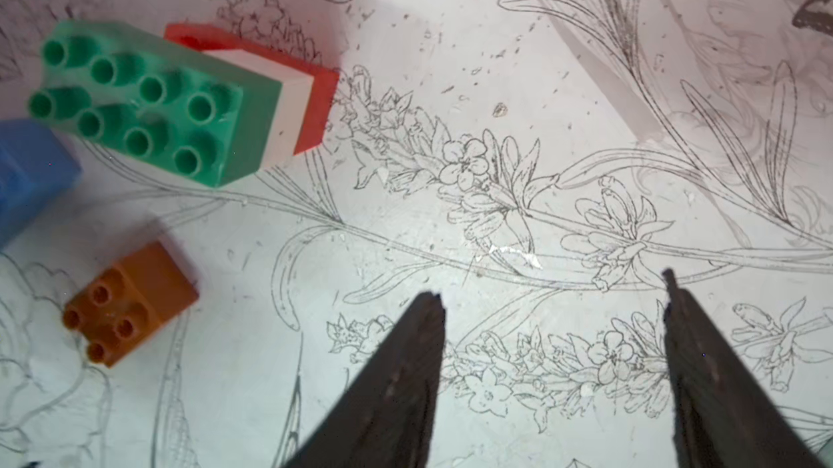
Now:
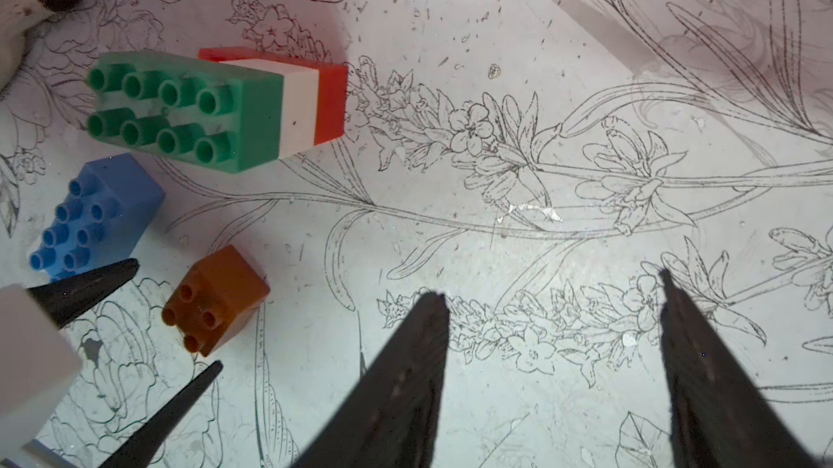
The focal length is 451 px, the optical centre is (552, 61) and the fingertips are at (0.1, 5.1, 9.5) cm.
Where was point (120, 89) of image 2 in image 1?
[82, 68]
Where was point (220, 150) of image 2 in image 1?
[204, 161]
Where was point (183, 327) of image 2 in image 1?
[88, 332]
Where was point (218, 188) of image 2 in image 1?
[154, 176]
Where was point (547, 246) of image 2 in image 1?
[522, 291]
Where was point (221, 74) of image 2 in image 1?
[219, 76]
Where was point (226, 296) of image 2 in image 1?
[148, 303]
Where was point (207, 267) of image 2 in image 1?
[128, 267]
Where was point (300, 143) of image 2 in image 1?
[281, 153]
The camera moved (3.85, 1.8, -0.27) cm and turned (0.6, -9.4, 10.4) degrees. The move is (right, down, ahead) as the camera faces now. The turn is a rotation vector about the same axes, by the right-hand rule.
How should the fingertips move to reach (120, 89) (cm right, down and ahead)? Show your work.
Same point in image 1: (82, 68)
Lens distortion: small
With the camera's turn undone = (82, 68) rotated by (-0.6, 9.4, -10.4) degrees = (222, 139)
Disparity in x = 222 - 120 = 102 px
Pixels from centre = 222 - 552 = -330 px
Depth = (focal length * move right - pixels from centre * move ahead) / disparity = (451 * 3.85 - (-330) * (-0.27)) / 102 = (1736.35 - 89.1) / 102 = 1647.25 / 102 = 16.1 cm
Right of the camera = (x - centre x) * depth / focal length = (120 - 552) * 16.1 / 451 = -15.4 cm
Down from the camera = (y - centre y) * depth / focal length = (89 - 61) * 16.1 / 451 = 1.0 cm
From the fingertips = (right, down, depth) - fingertips = (-15.4, 1.0, 16.1) - (0.1, 5.1, 9.5) = (-15.5, -4.1, 6.6) cm
Between the fingers? no
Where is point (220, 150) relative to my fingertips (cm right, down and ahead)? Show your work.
Same point in image 1: (204, 161)
Lens distortion: small
With the camera's turn undone = (204, 161) rotated by (-0.6, 9.4, -10.4) degrees = (329, 205)
Disparity in x = 329 - 220 = 109 px
Pixels from centre = 329 - 552 = -223 px
Depth = (focal length * move right - pixels from centre * move ahead) / disparity = (451 * 3.85 - (-223) * (-0.27)) / 109 = (1736.35 - 60.21) / 109 = 1676.14 / 109 = 15.4 cm
Right of the camera ≈ -11.3 cm
Down from the camera ≈ 2.8 cm
From the fingertips = (right, down, depth) - fingertips = (-11.3, 2.8, 15.4) - (0.1, 5.1, 9.5) = (-11.4, -2.3, 5.9) cm
Between the fingers? no
